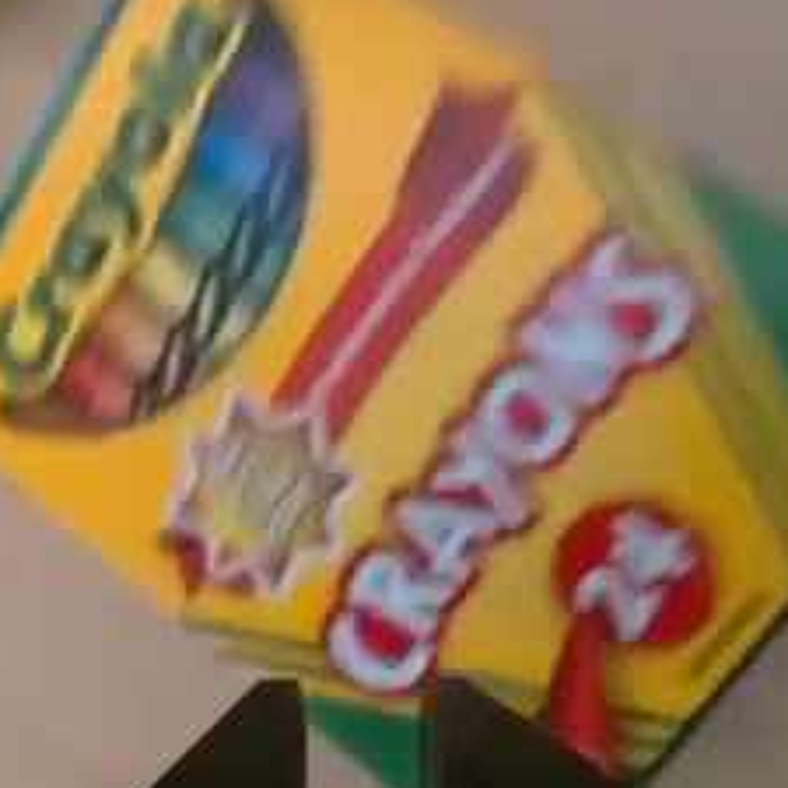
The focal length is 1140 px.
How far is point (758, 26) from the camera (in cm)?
12.8
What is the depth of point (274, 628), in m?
0.13
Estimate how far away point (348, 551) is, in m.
0.12
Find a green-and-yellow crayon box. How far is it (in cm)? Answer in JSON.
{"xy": [372, 404], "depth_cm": 12.1}
